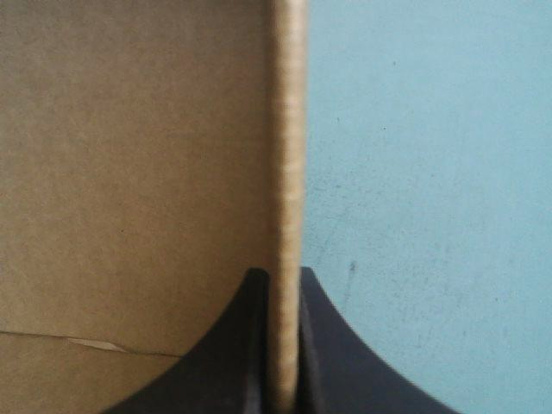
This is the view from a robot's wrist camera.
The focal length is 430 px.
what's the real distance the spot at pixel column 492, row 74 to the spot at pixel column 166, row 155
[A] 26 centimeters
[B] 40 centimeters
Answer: [B]
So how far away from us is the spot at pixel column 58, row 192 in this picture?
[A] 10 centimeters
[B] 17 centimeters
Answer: [B]
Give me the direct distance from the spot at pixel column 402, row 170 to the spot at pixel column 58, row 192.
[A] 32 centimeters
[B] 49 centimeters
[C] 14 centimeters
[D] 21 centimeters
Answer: [A]
